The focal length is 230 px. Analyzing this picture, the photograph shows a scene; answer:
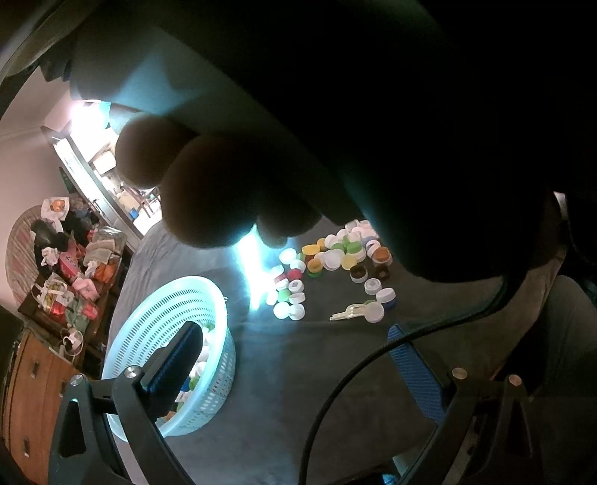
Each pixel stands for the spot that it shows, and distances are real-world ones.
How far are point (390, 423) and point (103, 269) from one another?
74.20 inches

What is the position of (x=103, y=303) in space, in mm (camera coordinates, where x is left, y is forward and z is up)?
(1293, 1126, -309)

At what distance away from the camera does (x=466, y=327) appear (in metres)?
0.258

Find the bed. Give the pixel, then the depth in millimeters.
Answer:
(299,410), 269 millimeters

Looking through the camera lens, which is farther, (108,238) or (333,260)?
(108,238)

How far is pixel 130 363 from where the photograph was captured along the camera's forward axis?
1.230 ft

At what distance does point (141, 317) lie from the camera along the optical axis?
42.8cm

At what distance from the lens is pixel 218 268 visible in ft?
2.004

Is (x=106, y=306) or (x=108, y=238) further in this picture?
(x=108, y=238)

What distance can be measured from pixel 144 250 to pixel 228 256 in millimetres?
694

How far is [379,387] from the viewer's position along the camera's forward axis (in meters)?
0.256

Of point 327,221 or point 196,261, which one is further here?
point 196,261

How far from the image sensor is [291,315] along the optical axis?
39.3cm

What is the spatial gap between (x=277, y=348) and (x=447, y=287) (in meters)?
0.304

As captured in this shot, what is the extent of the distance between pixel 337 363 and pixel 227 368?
6.48 inches

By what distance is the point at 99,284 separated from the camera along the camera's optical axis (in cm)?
123.1

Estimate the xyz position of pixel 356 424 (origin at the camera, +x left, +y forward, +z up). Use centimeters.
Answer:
(-7.9, 22.9, -21.5)

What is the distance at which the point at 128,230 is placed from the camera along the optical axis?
7.326ft
